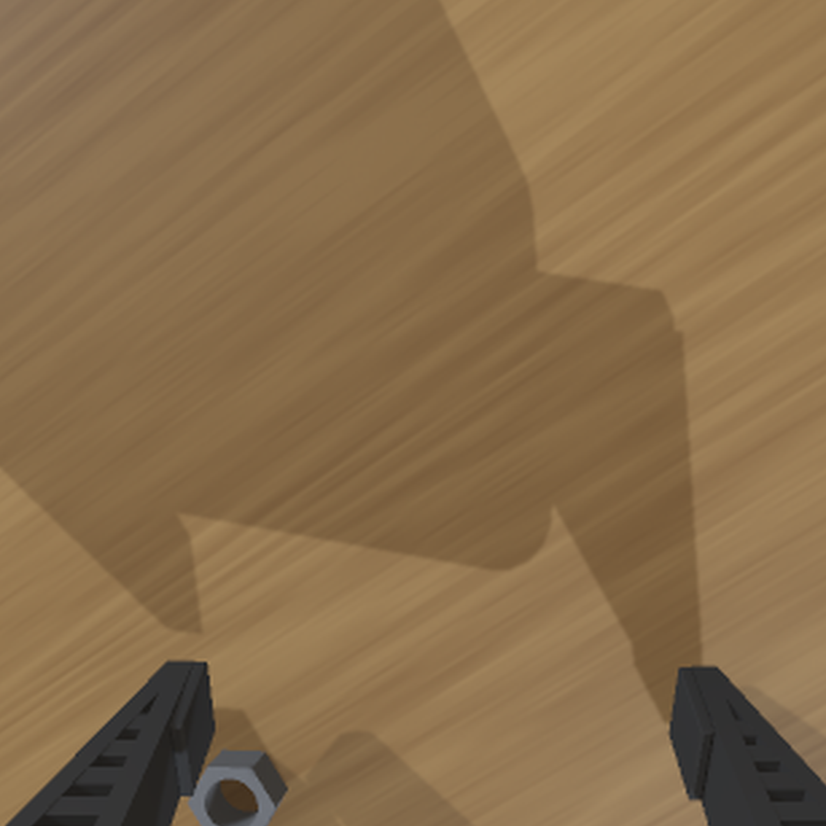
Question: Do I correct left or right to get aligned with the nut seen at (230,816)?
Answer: left

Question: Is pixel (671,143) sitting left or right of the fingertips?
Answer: right

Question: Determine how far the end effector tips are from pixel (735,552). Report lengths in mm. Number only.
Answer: 50

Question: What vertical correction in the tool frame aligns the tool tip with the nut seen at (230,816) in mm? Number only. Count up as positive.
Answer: -26

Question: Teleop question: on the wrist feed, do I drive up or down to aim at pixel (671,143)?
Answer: up

